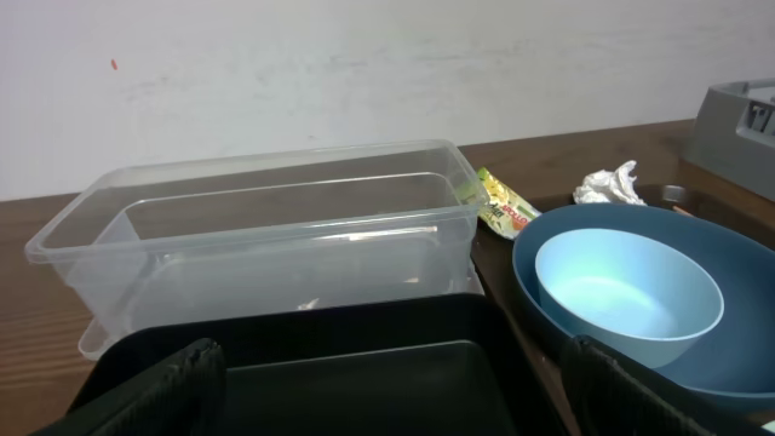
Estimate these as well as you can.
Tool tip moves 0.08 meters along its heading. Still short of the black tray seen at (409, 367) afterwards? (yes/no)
Yes
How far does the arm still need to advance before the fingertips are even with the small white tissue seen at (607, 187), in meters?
0.330
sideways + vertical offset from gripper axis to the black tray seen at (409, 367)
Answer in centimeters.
1.4 to the right and 15.1 down
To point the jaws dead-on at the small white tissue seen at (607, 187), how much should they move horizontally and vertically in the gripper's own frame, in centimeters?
23.7 to the right and 8.5 down
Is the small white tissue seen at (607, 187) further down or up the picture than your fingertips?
Up
